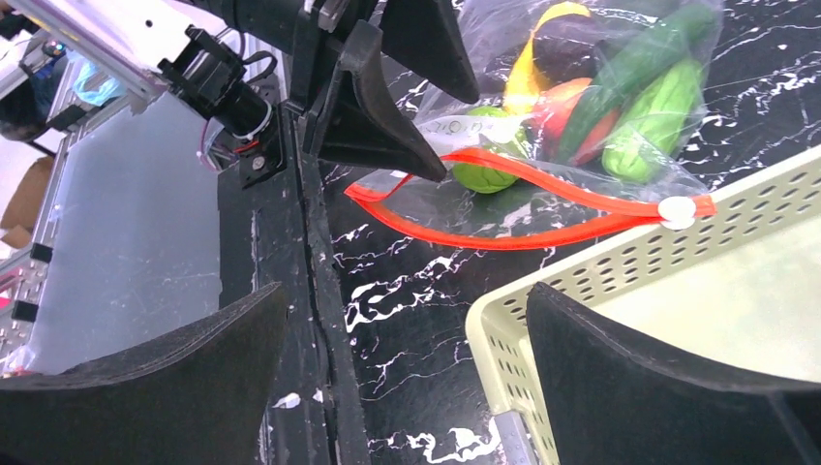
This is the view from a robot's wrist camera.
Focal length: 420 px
If someone who confuses left with right were asked to point at the object on the left here, which would they point at, the green cucumber at (659, 46) or the green round fruit at (483, 179)?
A) the green round fruit
B) the green cucumber
B
Which side should I shove the red-orange tomato at (557, 102) from, left or right, so it slides out of the frame across the closer side edge?
A) right
B) left
B
The arm nudges the green round fruit at (483, 179) directly toward the green cucumber at (659, 46). In which image direction does the green round fruit at (483, 179) move, left or right?
A) right
B) left
A
Starting at the middle of the photo, does the path to the red-orange tomato at (557, 102) head away from or towards the right border?
A) towards
B) away from
A
